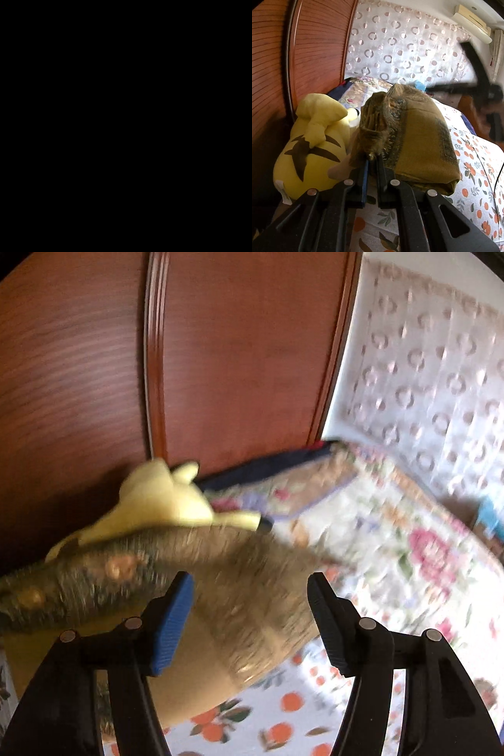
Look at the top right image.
| the olive scarf located at column 422, row 139 camera depth | 15.8 centimeters |
| distance camera to the spot at column 294, row 172 | 19.5 centimeters |
| further back: the spot at column 455, row 156 or the yellow plush located at column 314, row 147 | The yellow plush located at column 314, row 147 |
| the spot at column 399, row 43 distance from viewpoint | 147.7 centimeters |
| the spot at column 384, row 85 depth beyond the spot at column 464, row 143 | 93.1 centimeters |
